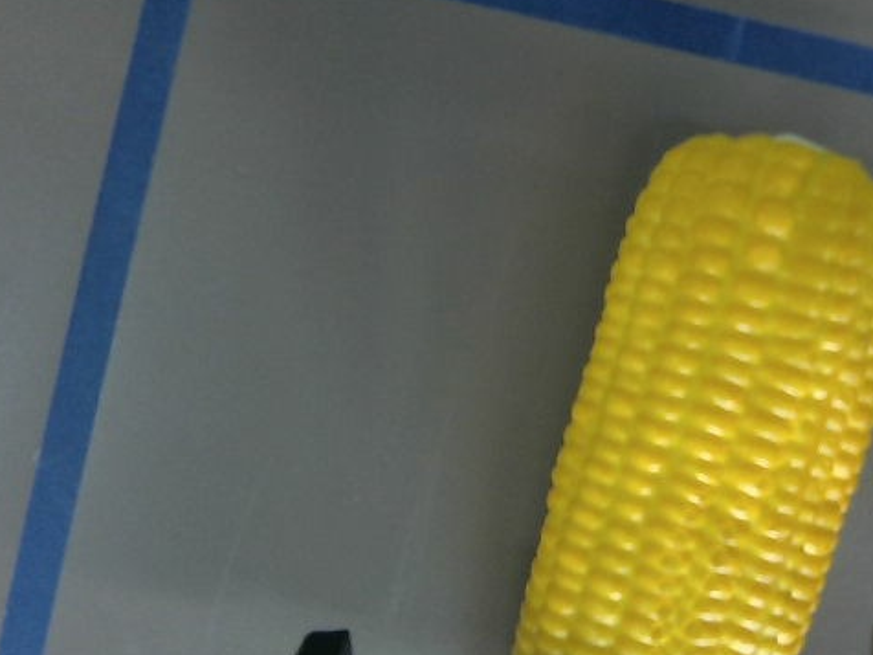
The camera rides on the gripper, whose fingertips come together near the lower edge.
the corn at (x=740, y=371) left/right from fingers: Right 2 centimeters.
